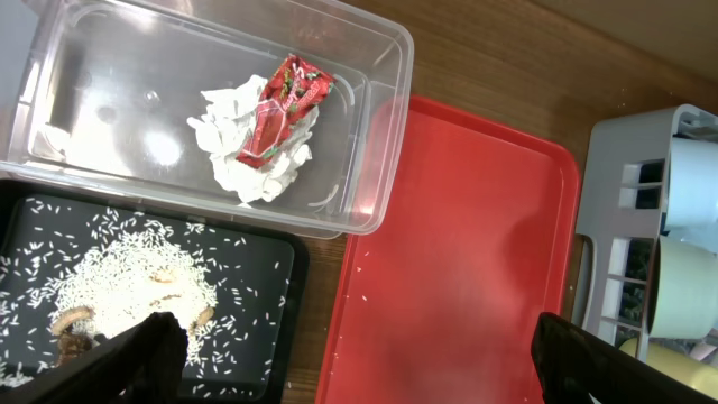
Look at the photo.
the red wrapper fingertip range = 31.2 centimeters
